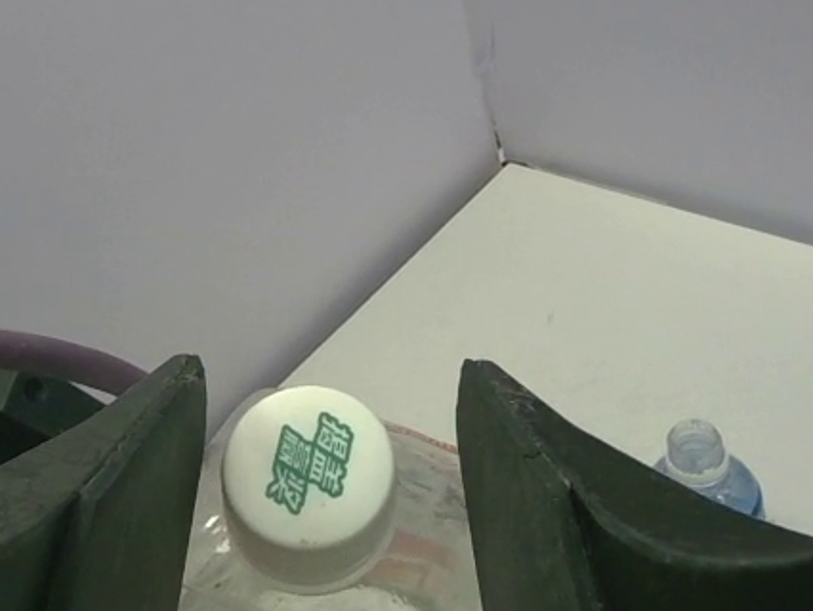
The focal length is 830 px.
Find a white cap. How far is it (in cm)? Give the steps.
Location: (308, 463)
Opposite edges: (308, 386), (308, 592)
Size in the image = 592 - 386 = 206 px
Physical size ≈ 3.4 cm
Depth = focal length · physical size / size in the image = 830 · 3.4 / 206 = 13.7 cm
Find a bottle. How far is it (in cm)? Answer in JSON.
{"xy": [697, 463], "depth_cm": 42.9}
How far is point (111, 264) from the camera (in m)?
0.695
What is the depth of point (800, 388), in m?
0.664
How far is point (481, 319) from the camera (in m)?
0.831
